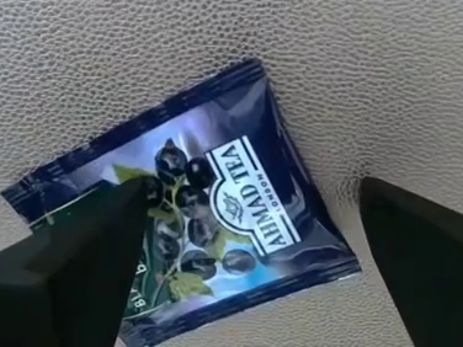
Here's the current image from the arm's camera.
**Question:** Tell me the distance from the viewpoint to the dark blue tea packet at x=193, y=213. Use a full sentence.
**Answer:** From the viewpoint of this photo, the dark blue tea packet at x=193, y=213 is 10.4 cm away.

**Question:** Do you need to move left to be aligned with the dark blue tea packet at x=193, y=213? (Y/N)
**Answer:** Y

